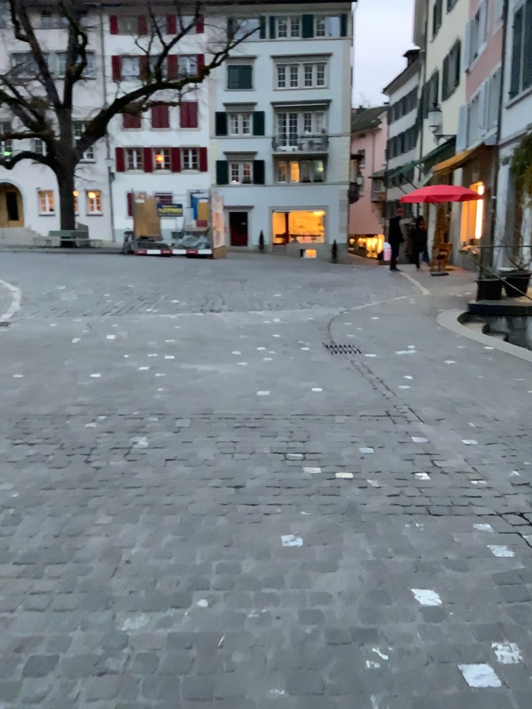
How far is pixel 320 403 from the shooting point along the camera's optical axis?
4.79m

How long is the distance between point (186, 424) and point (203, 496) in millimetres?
1179

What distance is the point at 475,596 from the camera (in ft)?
7.60

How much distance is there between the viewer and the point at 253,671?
1.89 metres

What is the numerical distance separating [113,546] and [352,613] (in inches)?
40.5

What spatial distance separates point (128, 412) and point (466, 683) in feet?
10.1

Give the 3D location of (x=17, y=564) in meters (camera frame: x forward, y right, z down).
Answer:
(2.46, -0.98, 0.82)

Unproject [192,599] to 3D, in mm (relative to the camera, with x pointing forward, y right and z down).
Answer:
(2251, -264, 879)

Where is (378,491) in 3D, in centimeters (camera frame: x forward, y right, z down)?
(324, 59, 71)

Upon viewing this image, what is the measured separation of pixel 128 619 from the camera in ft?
6.95

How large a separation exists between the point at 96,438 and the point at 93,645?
2.05m

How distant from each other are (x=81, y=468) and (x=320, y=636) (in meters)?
1.87

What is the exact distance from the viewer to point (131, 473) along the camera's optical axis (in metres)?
3.38

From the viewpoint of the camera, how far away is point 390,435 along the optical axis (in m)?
4.11

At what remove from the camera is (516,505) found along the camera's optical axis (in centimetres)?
309

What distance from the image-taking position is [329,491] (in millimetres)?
3231

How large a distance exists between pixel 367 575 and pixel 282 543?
404 mm

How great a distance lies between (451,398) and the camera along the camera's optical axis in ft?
16.2
